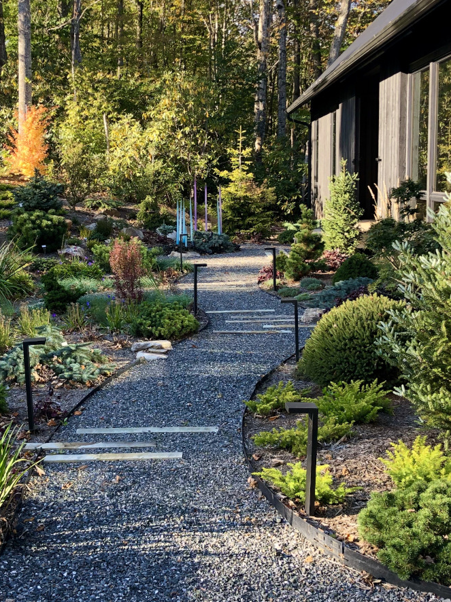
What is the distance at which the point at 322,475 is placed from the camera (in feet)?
11.6

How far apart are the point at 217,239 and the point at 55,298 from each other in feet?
20.1

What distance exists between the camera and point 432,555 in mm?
2864

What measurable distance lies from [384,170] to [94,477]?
8495 millimetres

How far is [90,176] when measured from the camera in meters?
15.0

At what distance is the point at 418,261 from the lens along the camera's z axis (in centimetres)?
400

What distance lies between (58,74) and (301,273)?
1433 centimetres

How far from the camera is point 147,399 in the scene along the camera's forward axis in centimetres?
513

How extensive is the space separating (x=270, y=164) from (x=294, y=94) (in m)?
14.1

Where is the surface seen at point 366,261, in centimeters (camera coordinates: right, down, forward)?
(170, -48, 827)

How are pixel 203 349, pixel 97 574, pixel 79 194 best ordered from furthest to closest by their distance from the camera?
1. pixel 79 194
2. pixel 203 349
3. pixel 97 574

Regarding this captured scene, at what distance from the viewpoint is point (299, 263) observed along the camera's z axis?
962cm

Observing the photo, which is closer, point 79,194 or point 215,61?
point 79,194

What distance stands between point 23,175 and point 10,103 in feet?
25.9

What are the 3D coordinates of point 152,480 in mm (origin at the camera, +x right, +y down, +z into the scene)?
(-417, 1008, 3804)

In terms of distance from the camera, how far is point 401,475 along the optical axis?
3.15 m

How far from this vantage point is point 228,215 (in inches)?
581

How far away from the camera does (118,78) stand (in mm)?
19440

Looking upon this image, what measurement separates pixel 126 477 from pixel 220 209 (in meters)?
9.74

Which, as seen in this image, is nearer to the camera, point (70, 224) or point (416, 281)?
point (416, 281)

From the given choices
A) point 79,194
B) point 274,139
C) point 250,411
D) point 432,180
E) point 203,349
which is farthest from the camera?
point 274,139

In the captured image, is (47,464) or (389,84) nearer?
(47,464)

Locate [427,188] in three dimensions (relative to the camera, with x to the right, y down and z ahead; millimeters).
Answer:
(2585, -1450, 8832)
